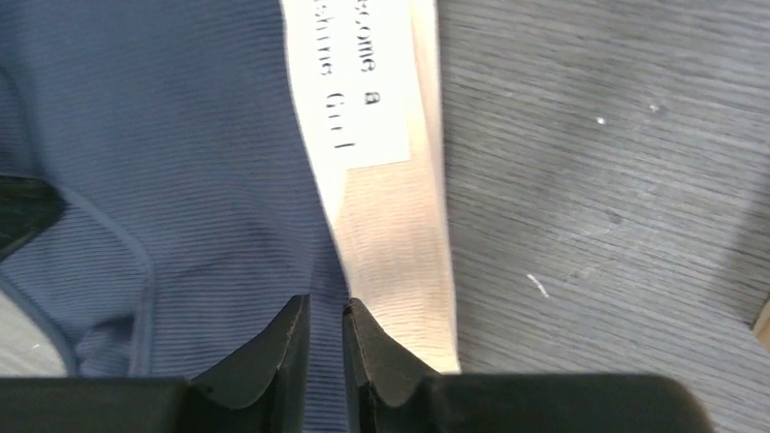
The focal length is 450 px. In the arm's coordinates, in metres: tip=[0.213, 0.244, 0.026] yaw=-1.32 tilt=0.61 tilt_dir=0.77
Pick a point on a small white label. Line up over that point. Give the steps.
Small white label: at (348, 35)
Spot straight below the gripper: (333, 293)
Error right in the picture ≈ 0.006 m
Error up in the picture ≈ 0.082 m
Picture right, in the arm's axes = (cos(yaw), sin(yaw)) = (cos(-1.32), sin(-1.32)) = (0.248, -0.969)
Picture up, in the arm's axes = (-sin(yaw), cos(yaw)) = (0.969, 0.248)
Move = error right · picture right + error up · picture up = 0.006 · (0.248, -0.969) + 0.082 · (0.969, 0.248) = (0.081, 0.015) m
Target = tip + move = (0.213, 0.244) + (0.081, 0.015) = (0.294, 0.259) m
Distance to move = √(0.081² + 0.015²) = 0.082 m
Lined up already (within 0.02 m)? 0.082 ≥ 0.02, so no
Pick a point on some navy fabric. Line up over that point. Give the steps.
Navy fabric: at (114, 97)
Spot straight below the gripper: (333, 293)
Error right in the picture ≈ -0.081 m
Error up in the picture ≈ 0.066 m
Picture right, in the arm's axes = (cos(yaw), sin(yaw)) = (cos(-1.32), sin(-1.32)) = (0.248, -0.969)
Picture up, in the arm's axes = (-sin(yaw), cos(yaw)) = (0.969, 0.248)
Move = error right · picture right + error up · picture up = -0.081 · (0.248, -0.969) + 0.066 · (0.969, 0.248) = (0.044, 0.095) m
Target = tip + move = (0.213, 0.244) + (0.044, 0.095) = (0.257, 0.339) m
Distance to move = √(0.044² + 0.095²) = 0.105 m
Lined up already (within 0.02 m)? 0.105 ≥ 0.02, so no
